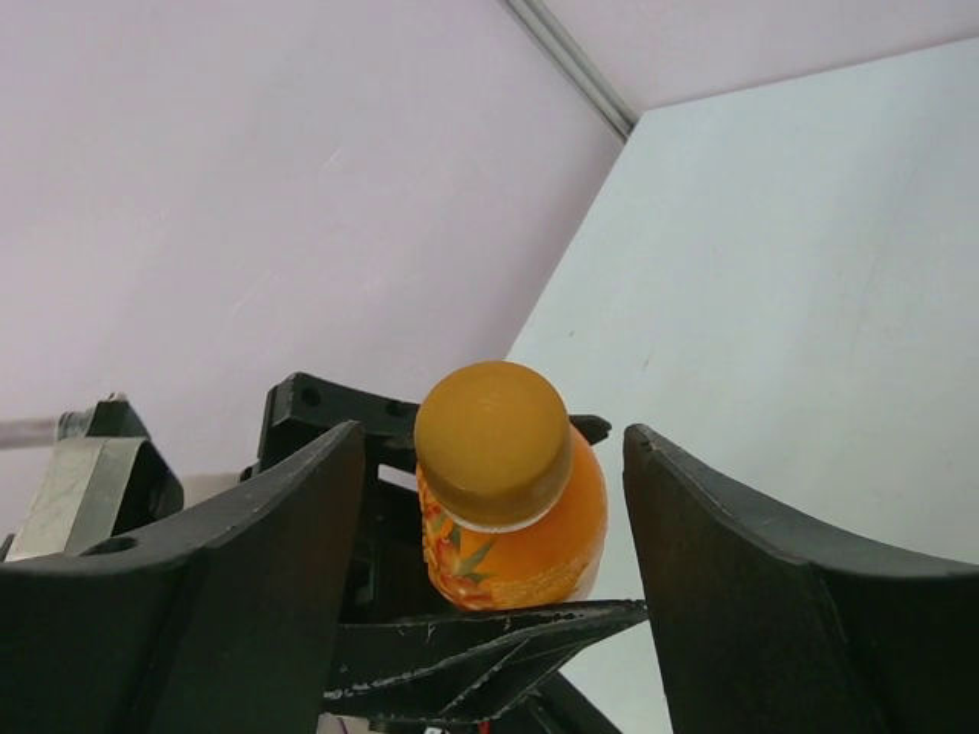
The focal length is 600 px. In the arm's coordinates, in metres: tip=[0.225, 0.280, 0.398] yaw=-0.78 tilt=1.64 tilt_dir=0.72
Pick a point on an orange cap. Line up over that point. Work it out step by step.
Orange cap: at (491, 427)
Going straight down, the gripper lands at: (491, 438)
Offset right in the picture ≈ 0.001 m
Offset up in the picture ≈ 0.001 m
Picture right, in the arm's axes = (cos(yaw), sin(yaw)) = (cos(-0.78), sin(-0.78)) = (0.711, -0.703)
Picture up, in the arm's axes = (-sin(yaw), cos(yaw)) = (0.703, 0.711)
Move = offset right × picture right + offset up × picture up = 0.001 × (0.711, -0.703) + 0.001 × (0.703, 0.711) = (0.001, 0.000) m
New position = tip + move = (0.225, 0.280) + (0.001, 0.000) = (0.226, 0.280) m
Distance to move = √(0.001² + 0.000²) = 0.001 m
Lined up before moving (within 0.02 m)? 0.001 < 0.02, so yes
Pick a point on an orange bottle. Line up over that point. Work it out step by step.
Orange bottle: at (511, 485)
Going straight down, the gripper lands at: (491, 438)
Offset right in the picture ≈ 0.000 m
Offset up in the picture ≈ -0.011 m
Picture right, in the arm's axes = (cos(yaw), sin(yaw)) = (cos(-0.78), sin(-0.78)) = (0.711, -0.703)
Picture up, in the arm's axes = (-sin(yaw), cos(yaw)) = (0.703, 0.711)
Move = offset right × picture right + offset up × picture up = 0.000 × (0.711, -0.703) + (-0.011) × (0.703, 0.711) = (-0.008, -0.008) m
New position = tip + move = (0.225, 0.280) + (-0.008, -0.008) = (0.217, 0.272) m
Distance to move = √((-0.008)² + (-0.008)²) = 0.011 m
Lined up before moving (within 0.02 m)? 0.011 < 0.02, so yes
